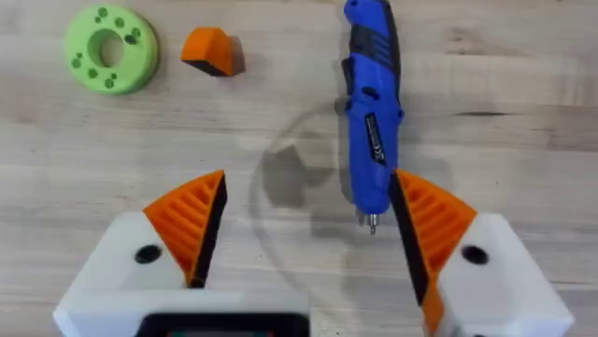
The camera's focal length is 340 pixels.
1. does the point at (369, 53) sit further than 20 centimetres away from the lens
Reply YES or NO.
YES
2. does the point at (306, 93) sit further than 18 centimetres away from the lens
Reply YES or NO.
YES
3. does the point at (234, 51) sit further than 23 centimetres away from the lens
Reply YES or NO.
YES
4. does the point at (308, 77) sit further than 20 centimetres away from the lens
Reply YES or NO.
YES
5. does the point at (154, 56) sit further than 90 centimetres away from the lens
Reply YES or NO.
NO
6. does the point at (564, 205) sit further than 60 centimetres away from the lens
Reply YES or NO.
NO
